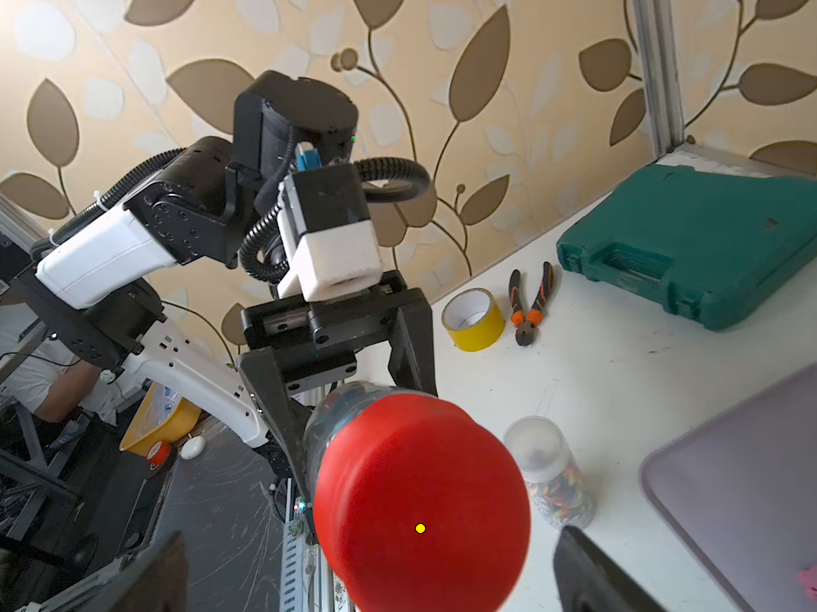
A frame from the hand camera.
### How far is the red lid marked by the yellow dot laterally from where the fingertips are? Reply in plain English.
The sideways correction needed to align the end effector with the red lid marked by the yellow dot is 1.5 centimetres right.

